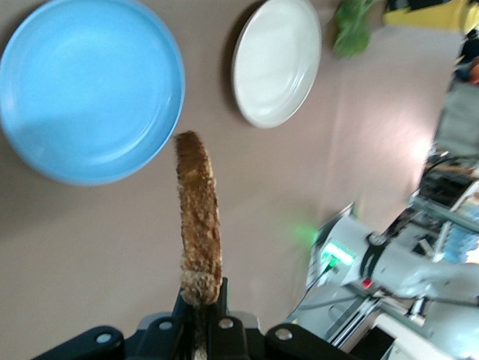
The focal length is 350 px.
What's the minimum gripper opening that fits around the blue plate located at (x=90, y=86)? 19.3 centimetres.
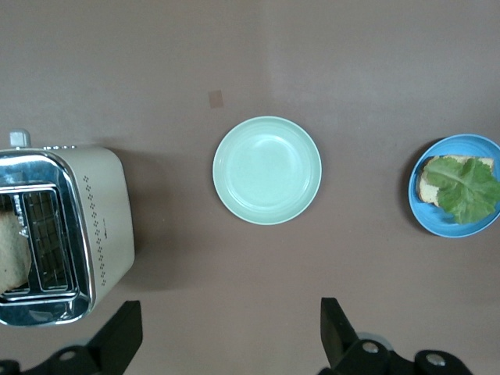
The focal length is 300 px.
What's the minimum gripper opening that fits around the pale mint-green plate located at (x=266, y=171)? 20.1 centimetres.
